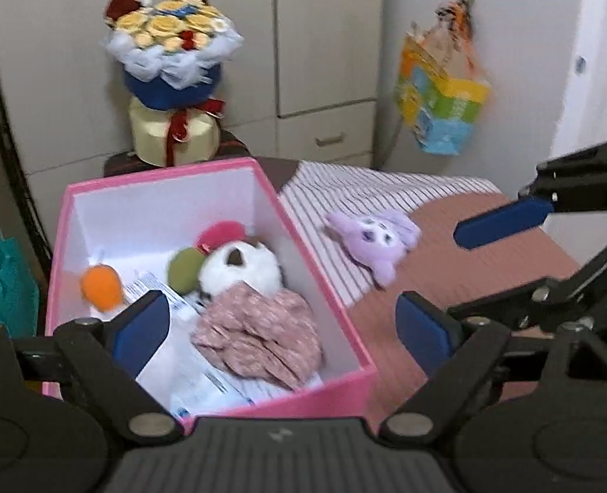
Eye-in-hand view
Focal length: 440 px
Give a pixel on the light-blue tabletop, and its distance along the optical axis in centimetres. not in view
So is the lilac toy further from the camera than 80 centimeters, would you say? no
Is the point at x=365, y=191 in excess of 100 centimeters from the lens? no
